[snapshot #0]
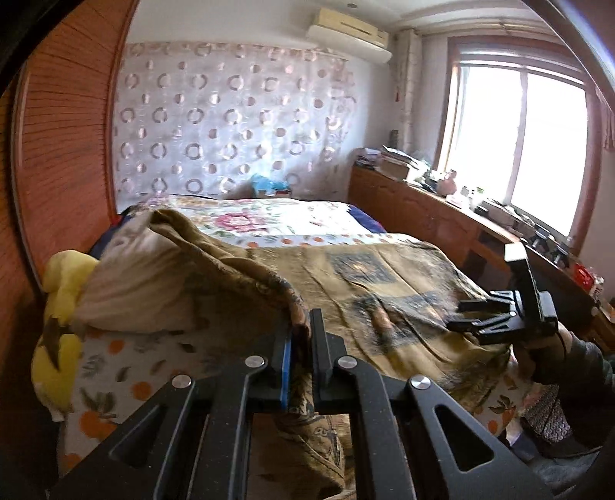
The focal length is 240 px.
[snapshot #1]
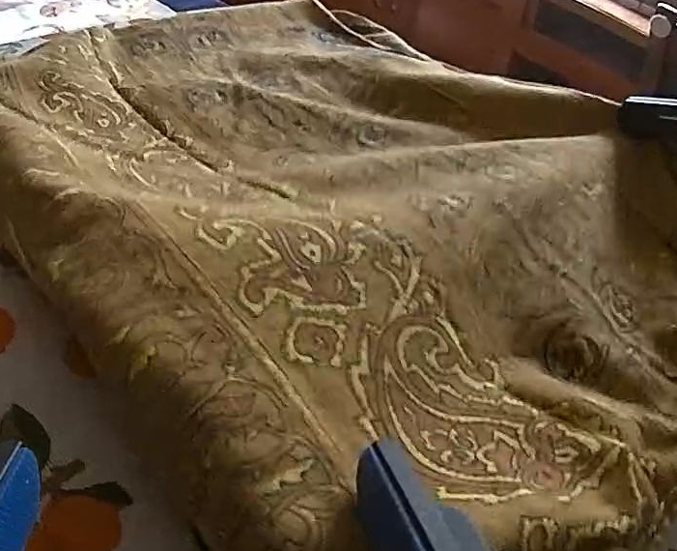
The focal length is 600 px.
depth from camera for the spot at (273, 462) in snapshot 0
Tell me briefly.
Maybe 0.117 m.
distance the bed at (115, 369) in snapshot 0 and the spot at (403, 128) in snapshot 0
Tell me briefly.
Looks like 2.466 m.
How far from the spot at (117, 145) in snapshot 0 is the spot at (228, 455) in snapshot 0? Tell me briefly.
Best guess: 2.236 m.
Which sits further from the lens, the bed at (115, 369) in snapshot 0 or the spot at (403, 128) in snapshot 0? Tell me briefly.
The spot at (403, 128) in snapshot 0 is farther.
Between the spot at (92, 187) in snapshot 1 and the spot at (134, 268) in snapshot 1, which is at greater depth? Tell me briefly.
The spot at (92, 187) in snapshot 1 is further away.
